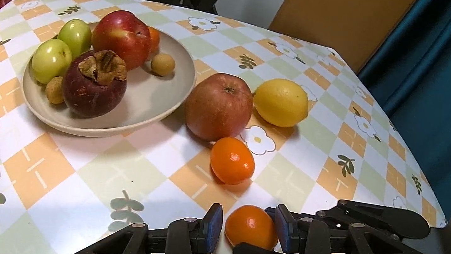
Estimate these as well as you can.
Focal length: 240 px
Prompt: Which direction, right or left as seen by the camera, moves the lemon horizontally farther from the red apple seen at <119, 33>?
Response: right

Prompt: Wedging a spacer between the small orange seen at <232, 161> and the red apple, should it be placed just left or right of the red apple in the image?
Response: right

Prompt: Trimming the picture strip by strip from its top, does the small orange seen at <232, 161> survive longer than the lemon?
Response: yes

